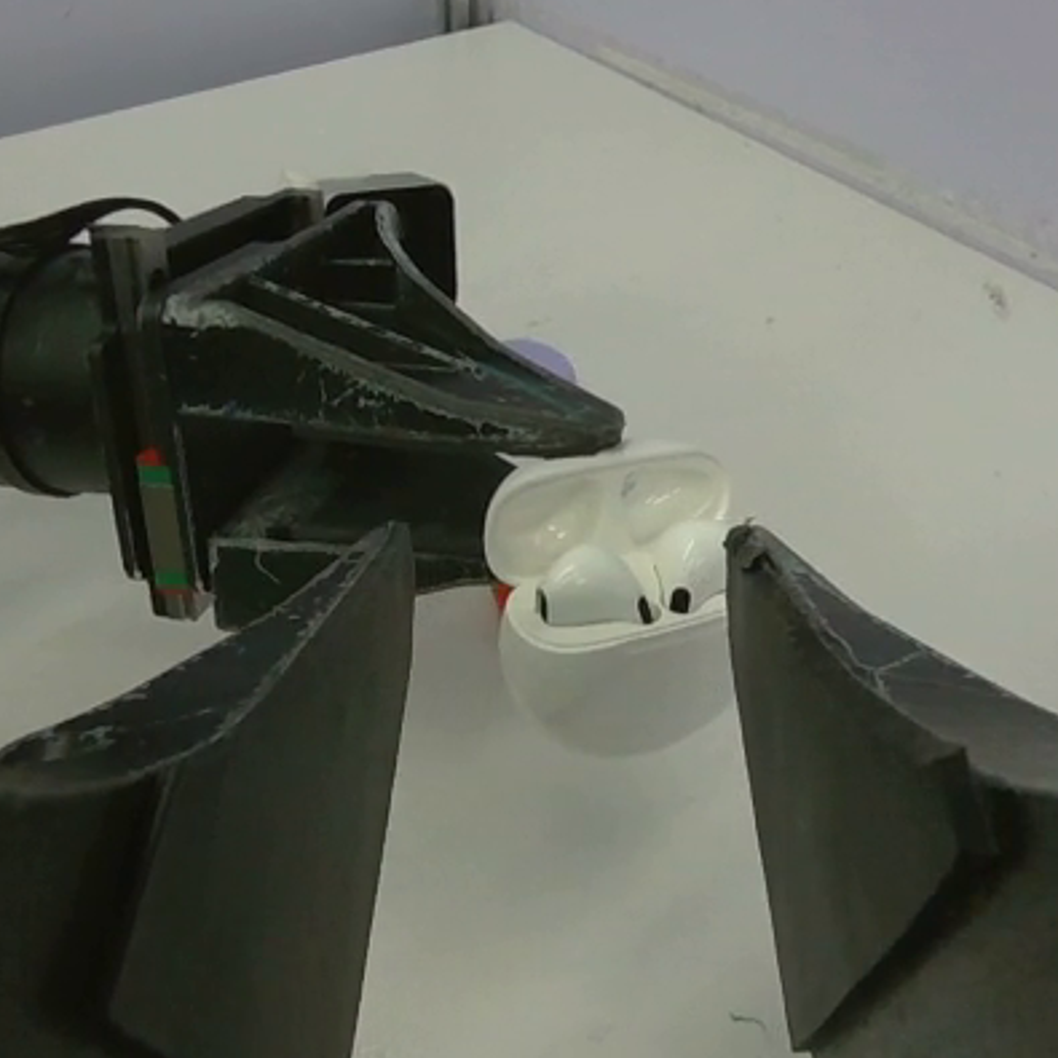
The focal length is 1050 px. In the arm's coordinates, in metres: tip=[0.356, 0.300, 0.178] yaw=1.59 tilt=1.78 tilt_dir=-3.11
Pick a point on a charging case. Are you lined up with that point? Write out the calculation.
Charging case: pixel (612, 689)
Where the gripper would land, going straight down: (559, 644)
Offset right in the picture ≈ 0.009 m
Offset up in the picture ≈ -0.001 m
Picture right, in the arm's axes = (cos(yaw), sin(yaw)) = (cos(1.59), sin(1.59)) = (-0.019, 1.000)
Picture up, in the arm's axes = (-sin(yaw), cos(yaw)) = (-1.000, -0.019)
Move = offset right × picture right + offset up × picture up = 0.009 × (-0.019, 1.000) + (-0.001) × (-1.000, -0.019) = (0.001, 0.009) m
Target = tip + move = (0.356, 0.300) + (0.001, 0.009) = (0.357, 0.309) m
Distance to move = √(0.001² + 0.009²) = 0.009 m
Lined up (within 0.02 m)? 0.009 < 0.02, so yes
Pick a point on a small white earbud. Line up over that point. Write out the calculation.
Small white earbud: pixel (593, 585)
Where the gripper would land, going straight down: (559, 644)
Offset right in the picture ≈ 0.005 m
Offset up in the picture ≈ 0.008 m
Picture right, in the arm's axes = (cos(yaw), sin(yaw)) = (cos(1.59), sin(1.59)) = (-0.019, 1.000)
Picture up, in the arm's axes = (-sin(yaw), cos(yaw)) = (-1.000, -0.019)
Move = offset right × picture right + offset up × picture up = 0.005 × (-0.019, 1.000) + 0.008 × (-1.000, -0.019) = (-0.008, 0.005) m
Target = tip + move = (0.356, 0.300) + (-0.008, 0.005) = (0.348, 0.305) m
Distance to move = √((-0.008)² + 0.005²) = 0.009 m
Already lined up (within 0.02 m)? 0.009 < 0.02, so yes
